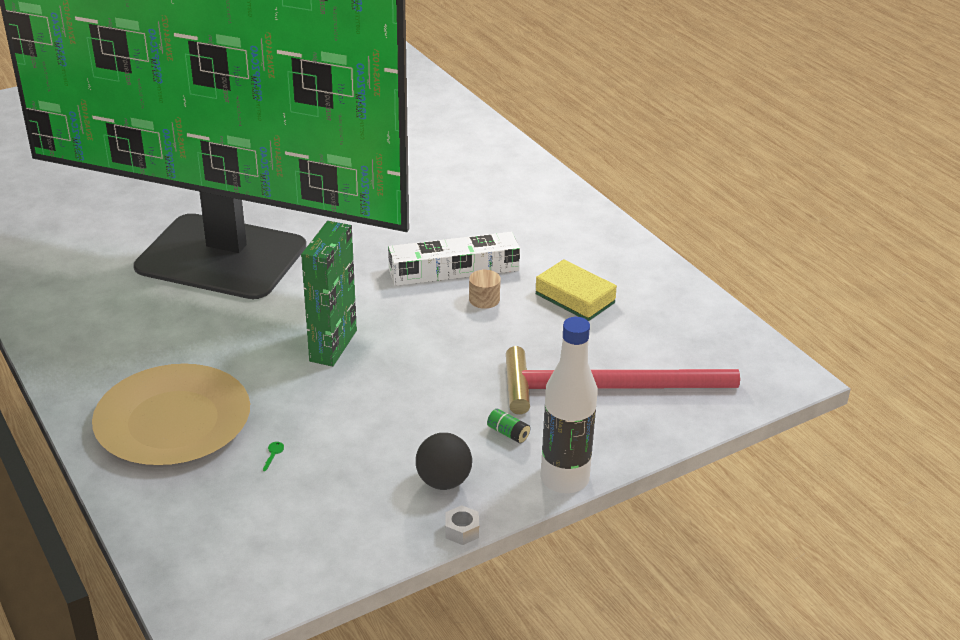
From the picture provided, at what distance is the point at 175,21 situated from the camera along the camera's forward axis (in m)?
1.759

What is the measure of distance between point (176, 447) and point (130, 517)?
12.2 centimetres

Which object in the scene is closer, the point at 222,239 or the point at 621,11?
the point at 222,239

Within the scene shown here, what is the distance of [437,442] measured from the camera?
5.103 ft

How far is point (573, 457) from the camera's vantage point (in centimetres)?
155.2

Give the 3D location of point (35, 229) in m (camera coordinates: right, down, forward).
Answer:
(-0.685, -0.139, 2.032)

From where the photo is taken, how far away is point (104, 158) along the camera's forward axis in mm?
1936

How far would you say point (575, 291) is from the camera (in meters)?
1.870

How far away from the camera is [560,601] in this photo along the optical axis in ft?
7.577

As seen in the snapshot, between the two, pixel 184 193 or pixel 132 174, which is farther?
pixel 184 193

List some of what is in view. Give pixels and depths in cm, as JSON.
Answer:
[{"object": "ball", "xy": [443, 461], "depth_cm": 154.4}, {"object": "sponge", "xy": [575, 289], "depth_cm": 187.3}]

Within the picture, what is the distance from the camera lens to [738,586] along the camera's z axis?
2.344 meters

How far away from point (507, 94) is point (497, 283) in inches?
81.86

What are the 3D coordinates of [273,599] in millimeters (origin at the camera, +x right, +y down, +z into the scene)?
(-226, 306, 1445)

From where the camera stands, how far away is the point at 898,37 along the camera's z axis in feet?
13.871

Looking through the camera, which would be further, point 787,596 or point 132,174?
point 787,596

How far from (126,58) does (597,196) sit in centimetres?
76.7

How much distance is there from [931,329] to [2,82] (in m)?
2.674
